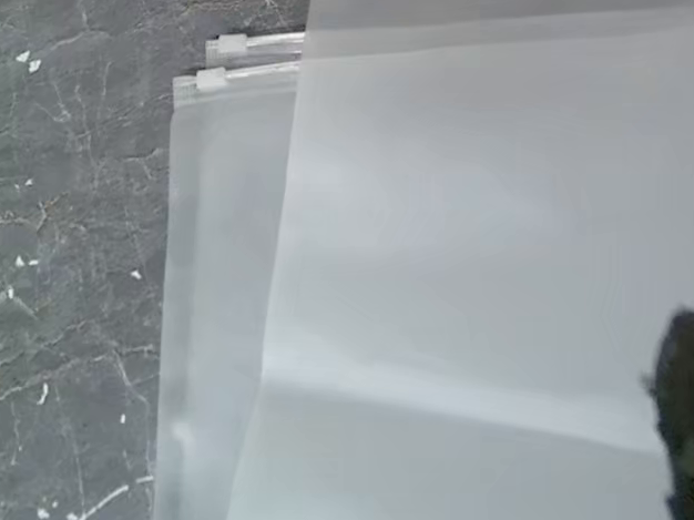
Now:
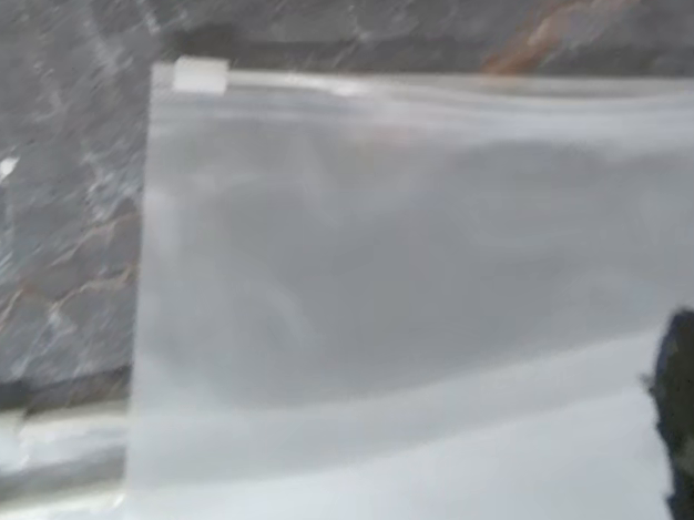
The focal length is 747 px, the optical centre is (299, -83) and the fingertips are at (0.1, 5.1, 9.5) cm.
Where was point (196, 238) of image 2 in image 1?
out of view
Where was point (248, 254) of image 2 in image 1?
out of view
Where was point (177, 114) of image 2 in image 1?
out of view
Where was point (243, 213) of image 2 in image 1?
out of view
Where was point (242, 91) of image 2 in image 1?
out of view
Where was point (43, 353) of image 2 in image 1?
[260, 15]
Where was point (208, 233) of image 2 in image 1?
out of view
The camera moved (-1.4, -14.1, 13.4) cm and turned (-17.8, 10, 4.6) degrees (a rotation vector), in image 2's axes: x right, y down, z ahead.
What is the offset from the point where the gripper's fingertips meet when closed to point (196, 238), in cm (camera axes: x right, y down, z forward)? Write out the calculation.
In image 1: out of view, so can't triangulate
Depth by eye ≈ 15.6 cm
Right of the camera ≈ -2.1 cm
Down from the camera ≈ 6.3 cm
Offset = (right, down, depth) - fingertips = (-2.1, 6.3, 15.6) - (0.1, 5.1, 9.5) = (-2.2, 1.2, 6.1) cm
Would closing now pinch that exact spot? no
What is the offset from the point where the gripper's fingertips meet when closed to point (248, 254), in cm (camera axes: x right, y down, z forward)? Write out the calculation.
In image 1: out of view, so can't triangulate
Depth by eye ≈ 15.5 cm
Right of the camera ≈ -1.1 cm
Down from the camera ≈ 6.5 cm
Offset = (right, down, depth) - fingertips = (-1.1, 6.5, 15.5) - (0.1, 5.1, 9.5) = (-1.2, 1.4, 6.0) cm
Would closing now pinch that exact spot? no
